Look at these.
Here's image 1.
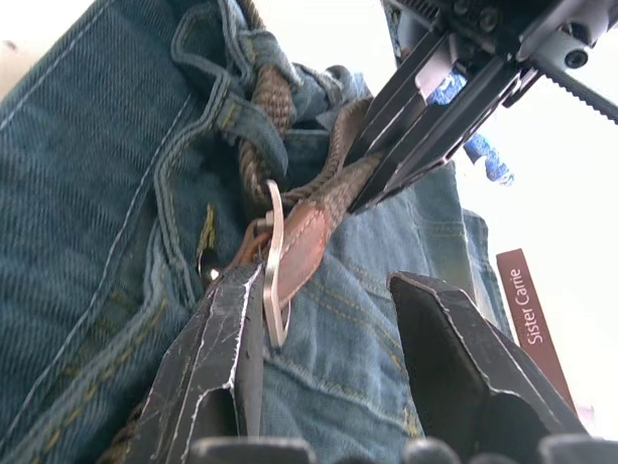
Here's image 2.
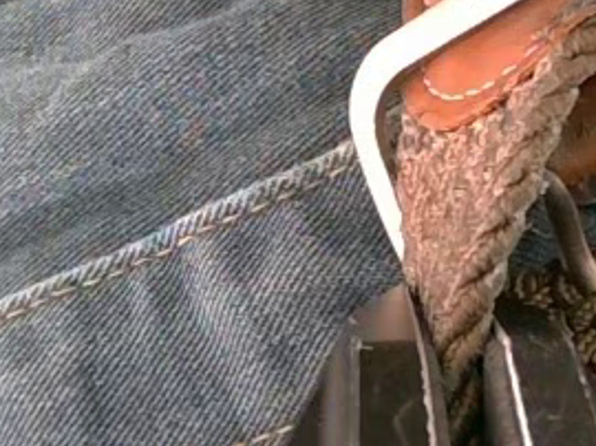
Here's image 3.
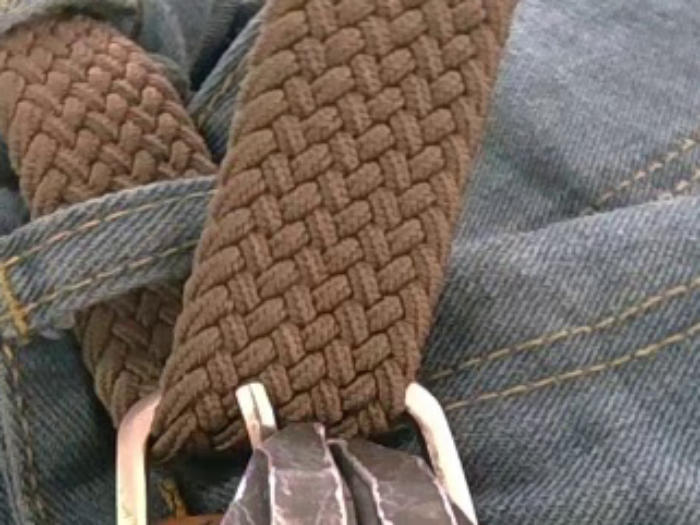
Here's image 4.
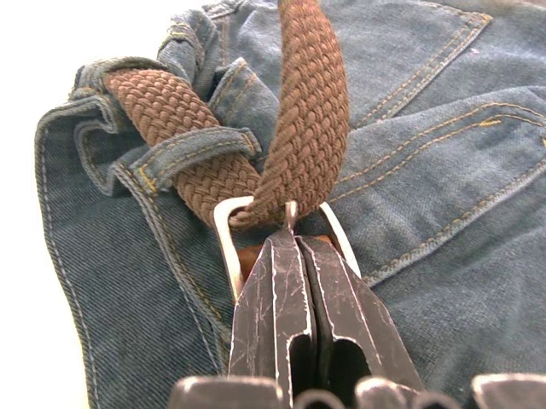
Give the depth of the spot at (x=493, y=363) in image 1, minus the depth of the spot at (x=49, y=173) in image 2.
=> -0.094 m
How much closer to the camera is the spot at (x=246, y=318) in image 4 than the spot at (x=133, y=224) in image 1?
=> 0.037 m
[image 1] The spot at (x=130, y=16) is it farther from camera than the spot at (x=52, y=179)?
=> Yes
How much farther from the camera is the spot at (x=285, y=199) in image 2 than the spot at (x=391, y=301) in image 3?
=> 0.034 m
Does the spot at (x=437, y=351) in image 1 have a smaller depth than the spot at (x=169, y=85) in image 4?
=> Yes
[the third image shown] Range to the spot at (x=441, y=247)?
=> 0.101 m
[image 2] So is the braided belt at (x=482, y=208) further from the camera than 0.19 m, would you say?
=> No
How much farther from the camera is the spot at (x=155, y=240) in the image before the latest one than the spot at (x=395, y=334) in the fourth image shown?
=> 0.040 m
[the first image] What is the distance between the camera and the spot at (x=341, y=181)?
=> 0.133 m
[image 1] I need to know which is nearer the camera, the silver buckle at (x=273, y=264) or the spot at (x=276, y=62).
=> The silver buckle at (x=273, y=264)
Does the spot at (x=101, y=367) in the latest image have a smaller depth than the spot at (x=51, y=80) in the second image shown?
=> Yes
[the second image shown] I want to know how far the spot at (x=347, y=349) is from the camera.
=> 0.075 m
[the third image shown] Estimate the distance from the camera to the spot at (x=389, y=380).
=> 0.098 m
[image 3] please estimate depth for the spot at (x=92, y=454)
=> 0.104 m
